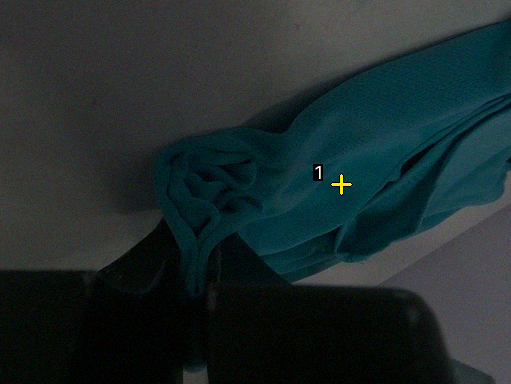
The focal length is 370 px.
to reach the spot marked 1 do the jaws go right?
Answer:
Yes
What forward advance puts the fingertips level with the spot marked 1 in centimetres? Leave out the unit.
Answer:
2.1
